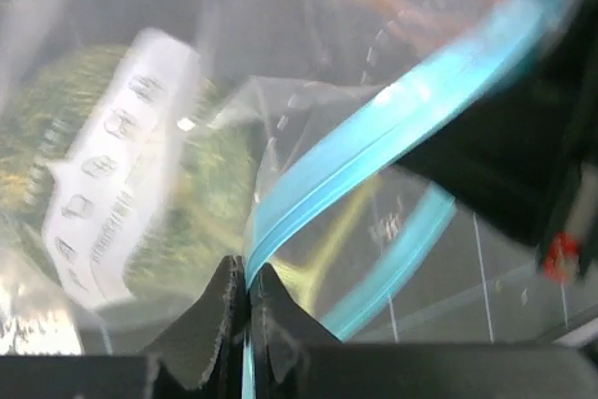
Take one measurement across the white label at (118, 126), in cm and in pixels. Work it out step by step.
Physical size ≈ 16.6 cm
Endpoints: (73, 299), (144, 32)
Apparent size = √((144 − 73)² + (299 − 32)²) = 276 px
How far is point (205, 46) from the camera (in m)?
0.327
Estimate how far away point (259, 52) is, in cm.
34.3
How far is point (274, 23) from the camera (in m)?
0.347
